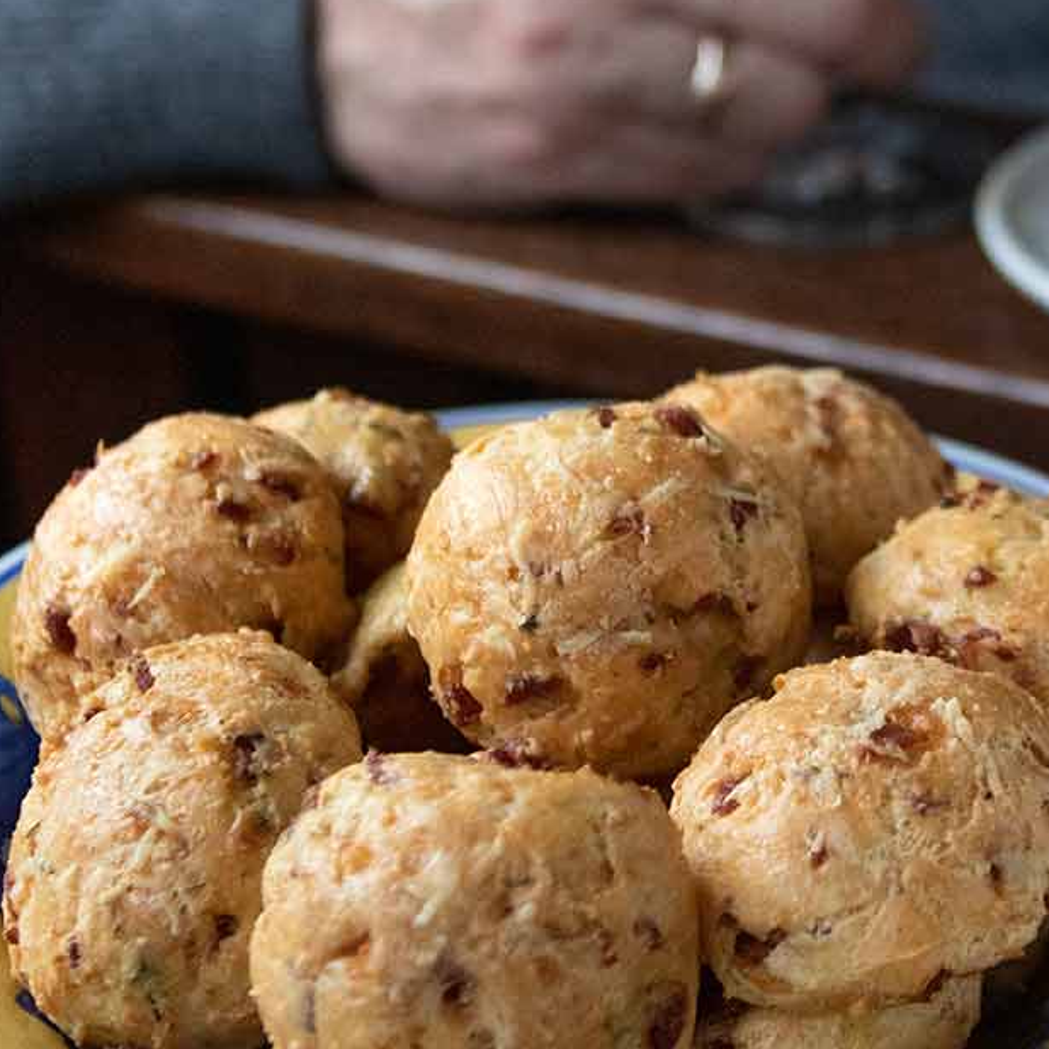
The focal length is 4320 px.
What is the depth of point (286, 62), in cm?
82.2
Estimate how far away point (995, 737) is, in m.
0.47
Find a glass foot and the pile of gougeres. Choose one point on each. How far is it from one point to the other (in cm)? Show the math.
Glass foot: pixel (861, 181), depth ~ 79.4 cm
Pile of gougeres: pixel (573, 762), depth ~ 48.6 cm
Gap across the image ~ 7.1 cm
Depth gap = 79.4 - 48.6 = 30.8 cm
Total distance = sqrt(gap across the image**2 + depth gap**2) = sqrt(7.1**2 + 30.8**2) = 31.6 cm
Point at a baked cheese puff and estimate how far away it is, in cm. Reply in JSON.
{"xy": [165, 847], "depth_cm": 46.5}
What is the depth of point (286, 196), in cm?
84.1
